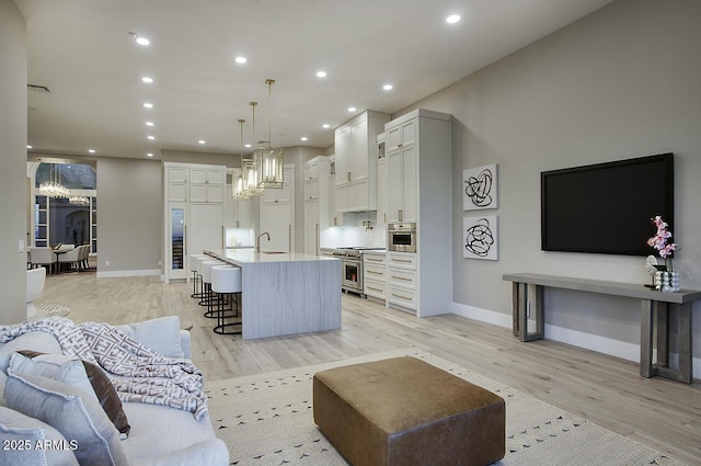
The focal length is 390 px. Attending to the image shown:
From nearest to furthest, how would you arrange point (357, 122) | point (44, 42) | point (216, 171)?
point (44, 42) → point (357, 122) → point (216, 171)

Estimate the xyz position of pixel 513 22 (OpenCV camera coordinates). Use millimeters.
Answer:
(1615, -2089, 3898)

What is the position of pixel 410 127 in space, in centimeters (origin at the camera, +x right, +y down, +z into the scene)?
(84, -148, 551)

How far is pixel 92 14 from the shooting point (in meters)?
3.71

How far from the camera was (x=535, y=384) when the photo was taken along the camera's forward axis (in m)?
2.97

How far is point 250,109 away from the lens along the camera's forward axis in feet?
21.7

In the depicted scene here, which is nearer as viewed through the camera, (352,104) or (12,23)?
(12,23)

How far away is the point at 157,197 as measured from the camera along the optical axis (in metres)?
11.0

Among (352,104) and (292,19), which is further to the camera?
(352,104)

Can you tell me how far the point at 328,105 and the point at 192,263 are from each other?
12.4 ft

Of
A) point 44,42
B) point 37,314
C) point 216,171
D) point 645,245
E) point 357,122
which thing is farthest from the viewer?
point 216,171

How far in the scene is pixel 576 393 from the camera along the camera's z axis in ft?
9.20

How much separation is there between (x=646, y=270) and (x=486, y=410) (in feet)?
8.11

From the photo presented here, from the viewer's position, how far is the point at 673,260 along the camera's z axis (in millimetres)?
3225

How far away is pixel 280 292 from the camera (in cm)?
442

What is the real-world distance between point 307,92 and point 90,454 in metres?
5.58

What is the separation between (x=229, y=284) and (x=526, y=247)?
336 cm

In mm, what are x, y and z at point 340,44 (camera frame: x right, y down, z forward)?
(-116, -2096, 4367)

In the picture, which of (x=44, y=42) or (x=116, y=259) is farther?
(x=116, y=259)

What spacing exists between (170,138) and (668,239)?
8.72 meters

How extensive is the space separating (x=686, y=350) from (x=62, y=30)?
629 centimetres

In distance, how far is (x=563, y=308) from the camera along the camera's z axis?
162 inches

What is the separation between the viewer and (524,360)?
3.53 metres
